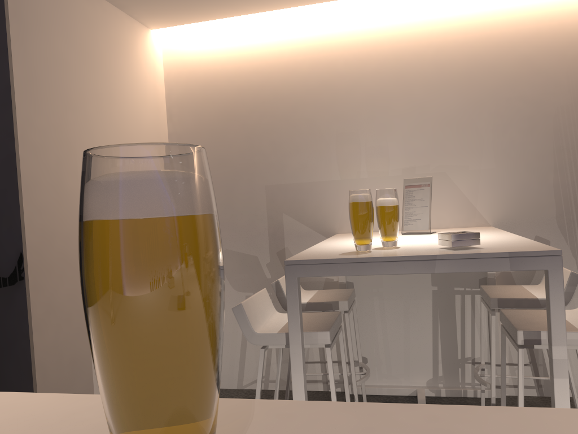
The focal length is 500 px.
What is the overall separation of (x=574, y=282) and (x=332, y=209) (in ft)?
4.92

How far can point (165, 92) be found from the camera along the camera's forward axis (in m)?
3.68

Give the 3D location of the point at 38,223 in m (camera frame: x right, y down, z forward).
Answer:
(-1.18, 0.03, 2.35)

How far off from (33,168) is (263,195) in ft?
5.16

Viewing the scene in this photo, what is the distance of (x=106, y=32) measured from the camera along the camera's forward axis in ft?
9.81

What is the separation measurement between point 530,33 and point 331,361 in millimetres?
2388

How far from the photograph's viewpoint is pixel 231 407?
1.68 feet

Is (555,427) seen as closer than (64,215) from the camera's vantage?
Yes

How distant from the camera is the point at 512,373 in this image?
320 cm

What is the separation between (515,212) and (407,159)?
29.5 inches

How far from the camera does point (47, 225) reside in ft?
7.90

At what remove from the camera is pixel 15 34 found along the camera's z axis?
2.28 metres

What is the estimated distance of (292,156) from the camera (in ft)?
11.4

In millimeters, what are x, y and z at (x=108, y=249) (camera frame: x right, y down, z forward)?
(-120, 22, 333)

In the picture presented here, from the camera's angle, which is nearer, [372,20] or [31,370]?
[31,370]

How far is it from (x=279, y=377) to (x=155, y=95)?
2122 millimetres

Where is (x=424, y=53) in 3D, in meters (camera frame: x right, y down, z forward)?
(0.88, -1.06, 3.25)

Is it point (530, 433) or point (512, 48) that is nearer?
point (530, 433)

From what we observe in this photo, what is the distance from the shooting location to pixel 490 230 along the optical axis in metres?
2.83

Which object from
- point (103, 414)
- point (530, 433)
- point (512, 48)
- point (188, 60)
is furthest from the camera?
point (188, 60)

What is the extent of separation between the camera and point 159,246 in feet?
1.09

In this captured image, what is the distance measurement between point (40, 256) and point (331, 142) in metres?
1.94

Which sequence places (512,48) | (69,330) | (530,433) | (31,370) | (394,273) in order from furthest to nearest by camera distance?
1. (512,48)
2. (69,330)
3. (31,370)
4. (394,273)
5. (530,433)
